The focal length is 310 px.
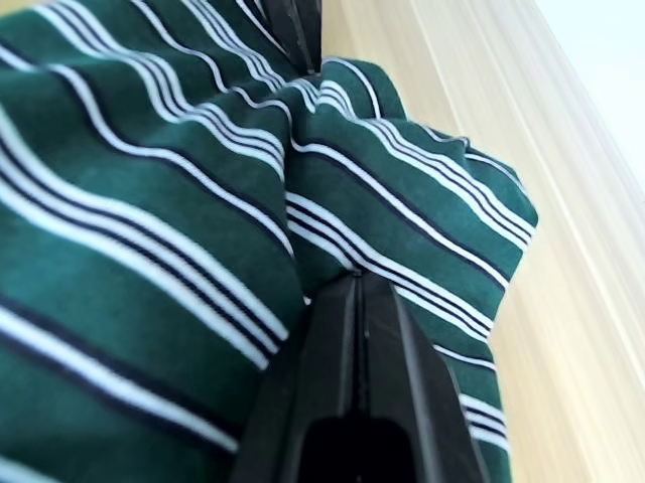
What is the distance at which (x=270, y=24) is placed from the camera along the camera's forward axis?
0.13 m

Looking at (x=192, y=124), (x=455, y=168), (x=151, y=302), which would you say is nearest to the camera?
(x=151, y=302)

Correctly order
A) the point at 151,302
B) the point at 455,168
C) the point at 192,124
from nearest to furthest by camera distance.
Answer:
the point at 151,302
the point at 192,124
the point at 455,168

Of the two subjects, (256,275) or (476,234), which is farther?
(476,234)

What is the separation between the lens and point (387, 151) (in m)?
0.10

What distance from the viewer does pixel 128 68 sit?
84 mm

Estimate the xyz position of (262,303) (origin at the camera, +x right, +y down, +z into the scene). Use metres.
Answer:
(-0.016, 0.011, 0.074)

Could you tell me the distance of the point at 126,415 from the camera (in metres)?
0.06

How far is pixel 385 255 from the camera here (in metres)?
0.10

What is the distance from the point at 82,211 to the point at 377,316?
6.7 cm

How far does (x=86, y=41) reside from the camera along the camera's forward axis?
81 mm

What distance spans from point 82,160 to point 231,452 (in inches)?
2.79

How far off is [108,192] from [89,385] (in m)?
0.04

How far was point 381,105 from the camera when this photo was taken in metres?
0.12

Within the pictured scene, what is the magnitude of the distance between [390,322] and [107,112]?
0.09 metres

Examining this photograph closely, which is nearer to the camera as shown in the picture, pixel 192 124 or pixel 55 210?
pixel 55 210

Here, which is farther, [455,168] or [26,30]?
[455,168]

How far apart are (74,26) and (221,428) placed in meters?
0.11

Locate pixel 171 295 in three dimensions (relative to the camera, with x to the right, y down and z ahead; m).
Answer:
(-0.033, 0.008, 0.064)

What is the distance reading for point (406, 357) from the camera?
63 mm

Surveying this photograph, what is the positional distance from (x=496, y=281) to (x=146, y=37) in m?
0.14

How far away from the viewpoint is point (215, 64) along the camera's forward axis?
0.10 m

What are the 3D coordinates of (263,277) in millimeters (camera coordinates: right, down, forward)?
(-16, 5, 76)
